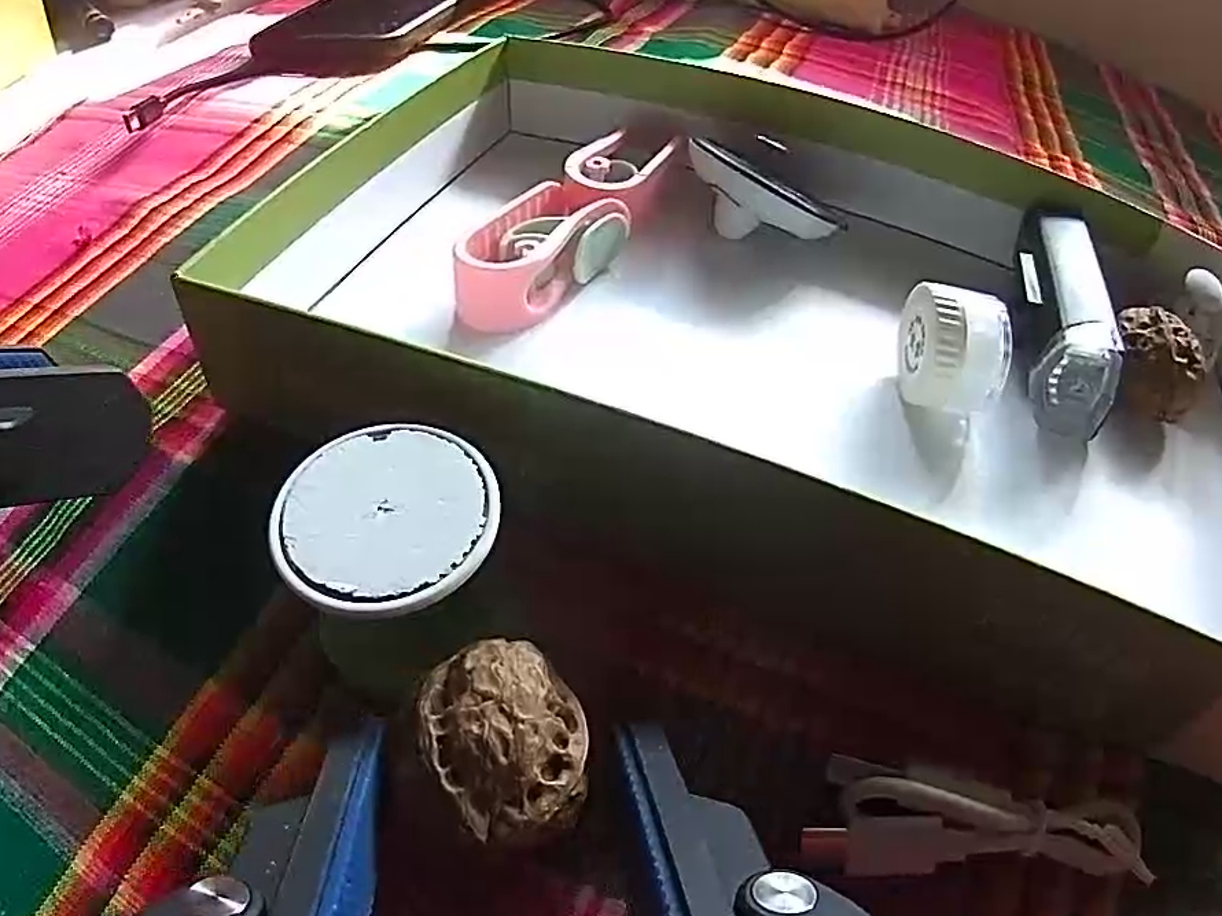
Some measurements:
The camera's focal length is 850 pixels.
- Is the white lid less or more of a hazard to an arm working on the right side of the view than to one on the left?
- Less.
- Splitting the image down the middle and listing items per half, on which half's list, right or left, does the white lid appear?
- Left.
